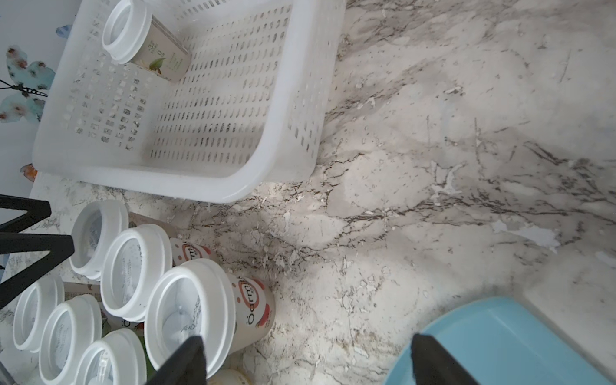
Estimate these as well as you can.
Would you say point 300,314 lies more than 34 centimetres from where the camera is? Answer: Nope.
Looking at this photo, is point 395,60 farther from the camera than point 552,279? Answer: Yep.
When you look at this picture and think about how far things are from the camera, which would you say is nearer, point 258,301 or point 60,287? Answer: Point 258,301.
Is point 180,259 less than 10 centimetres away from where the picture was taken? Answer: Nope.
